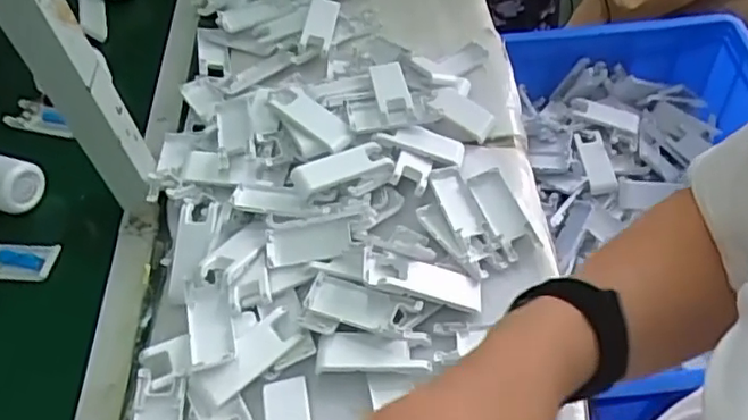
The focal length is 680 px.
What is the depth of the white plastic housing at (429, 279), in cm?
65.7
